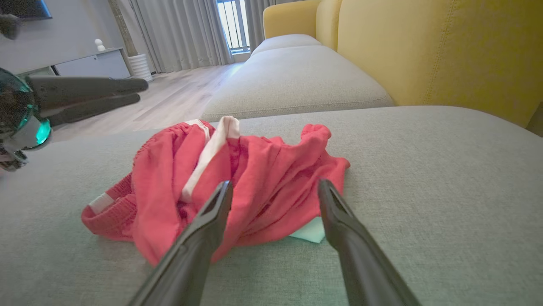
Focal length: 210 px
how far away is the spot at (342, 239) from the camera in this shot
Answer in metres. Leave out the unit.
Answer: 0.07
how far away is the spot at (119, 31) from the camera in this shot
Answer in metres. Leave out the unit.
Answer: 2.74
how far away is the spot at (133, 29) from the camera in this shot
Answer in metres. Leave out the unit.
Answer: 2.95
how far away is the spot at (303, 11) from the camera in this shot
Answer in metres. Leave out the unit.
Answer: 2.23
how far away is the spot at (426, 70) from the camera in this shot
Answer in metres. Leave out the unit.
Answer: 0.46
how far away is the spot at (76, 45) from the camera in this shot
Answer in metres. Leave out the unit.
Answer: 2.26
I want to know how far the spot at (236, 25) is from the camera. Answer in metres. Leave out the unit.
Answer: 3.26
